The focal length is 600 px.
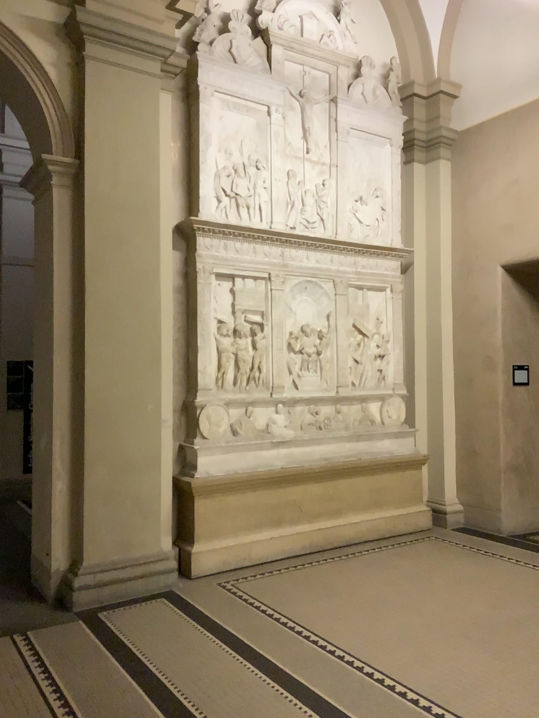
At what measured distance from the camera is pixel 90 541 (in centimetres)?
429

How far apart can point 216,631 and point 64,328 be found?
235cm

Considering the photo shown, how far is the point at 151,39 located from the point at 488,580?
4835mm

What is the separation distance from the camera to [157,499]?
4.60 m

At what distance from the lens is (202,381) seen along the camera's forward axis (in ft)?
16.3

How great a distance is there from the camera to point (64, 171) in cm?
441

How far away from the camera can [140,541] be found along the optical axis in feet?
14.8

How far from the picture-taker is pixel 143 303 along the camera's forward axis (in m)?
4.59

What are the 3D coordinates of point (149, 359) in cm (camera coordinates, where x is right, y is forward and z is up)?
(-92, 461, -6)

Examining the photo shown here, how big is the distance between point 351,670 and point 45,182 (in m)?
3.83

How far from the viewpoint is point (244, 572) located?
15.6 feet

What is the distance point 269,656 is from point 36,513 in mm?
2029

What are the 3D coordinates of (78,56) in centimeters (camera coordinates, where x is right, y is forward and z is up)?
(-139, 439, 216)

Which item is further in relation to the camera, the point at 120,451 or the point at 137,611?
the point at 120,451

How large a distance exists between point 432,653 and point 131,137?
4061 mm

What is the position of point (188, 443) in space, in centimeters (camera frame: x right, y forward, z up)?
(-66, 493, -76)

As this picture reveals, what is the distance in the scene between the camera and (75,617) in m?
3.96

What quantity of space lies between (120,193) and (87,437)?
1829mm

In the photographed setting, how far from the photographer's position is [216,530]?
4902 millimetres

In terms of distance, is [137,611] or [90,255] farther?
[90,255]
